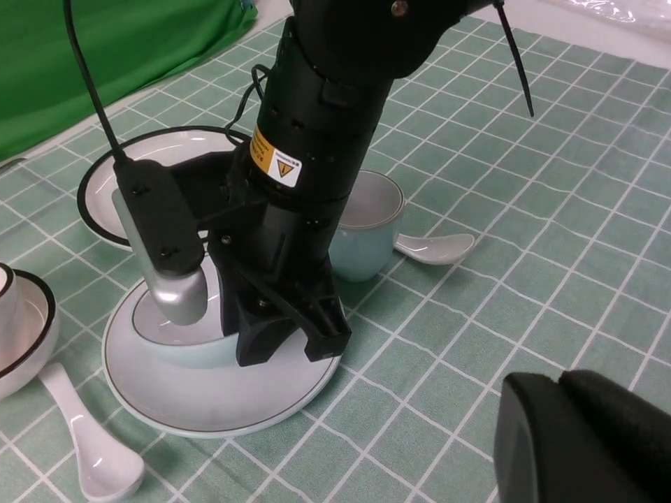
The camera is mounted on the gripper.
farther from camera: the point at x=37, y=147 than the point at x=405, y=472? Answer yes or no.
Yes.

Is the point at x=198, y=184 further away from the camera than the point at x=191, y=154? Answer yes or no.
No.

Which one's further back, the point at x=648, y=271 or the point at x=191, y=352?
The point at x=648, y=271.

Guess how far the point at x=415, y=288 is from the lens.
About 526 millimetres.

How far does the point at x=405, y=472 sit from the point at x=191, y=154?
About 396 millimetres.

